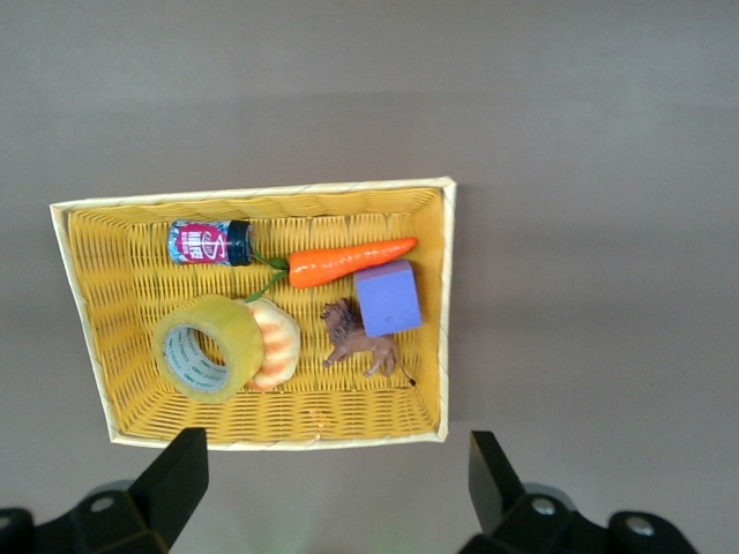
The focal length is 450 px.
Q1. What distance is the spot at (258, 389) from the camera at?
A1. approx. 52.4 cm

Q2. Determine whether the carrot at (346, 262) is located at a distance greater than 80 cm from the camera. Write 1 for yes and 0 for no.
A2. 0

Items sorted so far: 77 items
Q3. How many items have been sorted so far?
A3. 77 items

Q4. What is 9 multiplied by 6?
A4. 54

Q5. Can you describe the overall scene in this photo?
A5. A yellow woven basket with a pale rim sits on a plain grey surface, holding a mix of small objects such as a carrot, a roll of tape, a lion figure and a purple block. Two dark gripper fingers reach in from the bottom edge of the view.

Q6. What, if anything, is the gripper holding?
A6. Nothing

